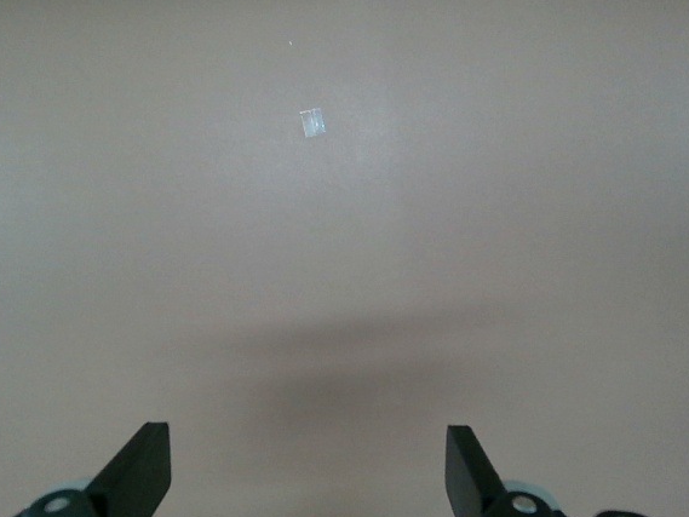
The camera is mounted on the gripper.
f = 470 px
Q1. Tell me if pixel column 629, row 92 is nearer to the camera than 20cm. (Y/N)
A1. N

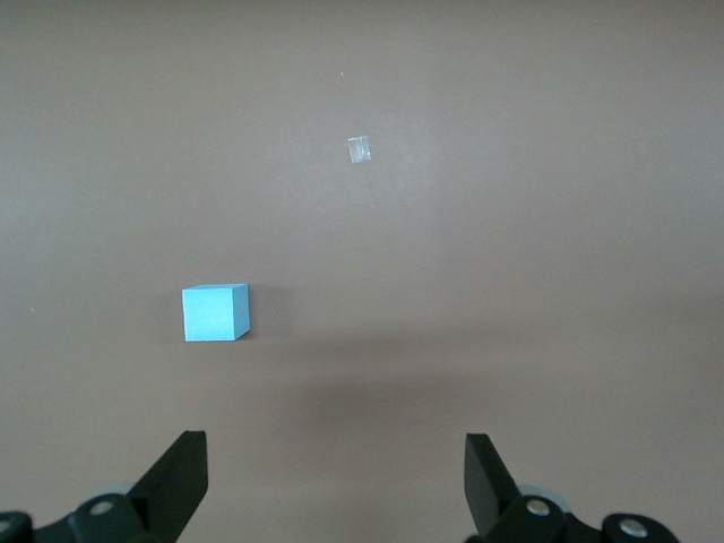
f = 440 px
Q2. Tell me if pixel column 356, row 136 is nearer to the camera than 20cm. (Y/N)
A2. N

